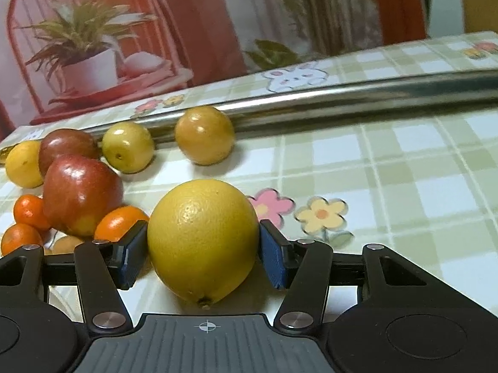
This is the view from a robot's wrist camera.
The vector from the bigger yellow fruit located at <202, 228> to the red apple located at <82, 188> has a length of 12.0 cm.
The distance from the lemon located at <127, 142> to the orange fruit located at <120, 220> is 9.9 cm.
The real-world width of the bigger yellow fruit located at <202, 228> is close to 4.9 cm.
